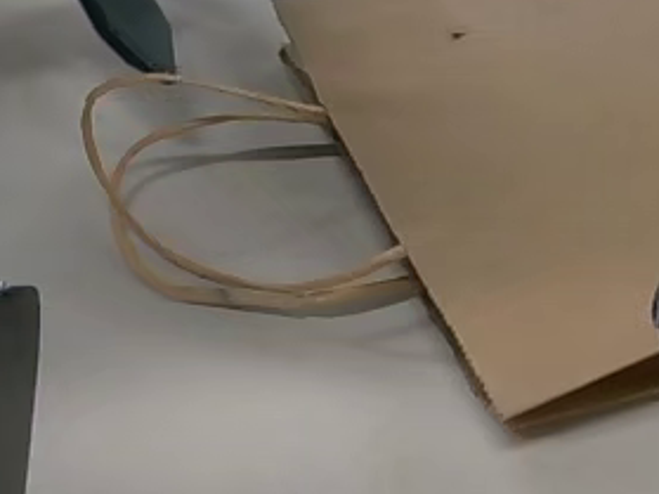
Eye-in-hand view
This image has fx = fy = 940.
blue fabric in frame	NO
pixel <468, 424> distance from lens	10.2 inches
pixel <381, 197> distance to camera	12.2 inches
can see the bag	YES
